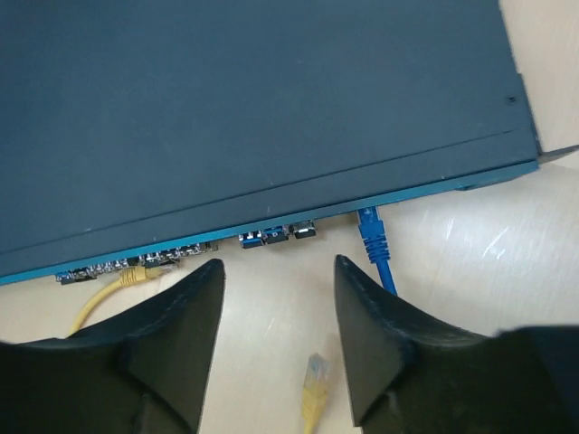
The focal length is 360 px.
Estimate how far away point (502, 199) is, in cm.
20.8
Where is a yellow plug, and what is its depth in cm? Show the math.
Position in the image: (314, 393)
Endpoints: (302, 393), (326, 394)
Size in the image = sqrt((326 - 302)^2 + (394 - 393)^2) = 24 px
Actual size: about 1.6 cm
Depth = focal length * actual size / size in the image = 360 * 1.6 / 24 = 24.0 cm
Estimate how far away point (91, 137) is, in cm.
22.6
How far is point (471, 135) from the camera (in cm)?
17.3
